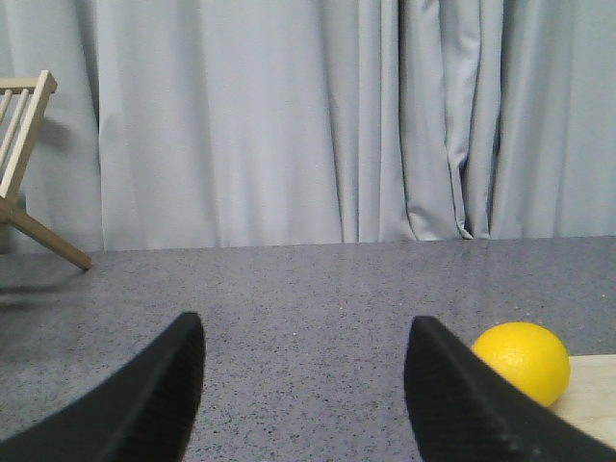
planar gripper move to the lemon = right 16 cm; down 15 cm
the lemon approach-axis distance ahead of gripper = 19 cm
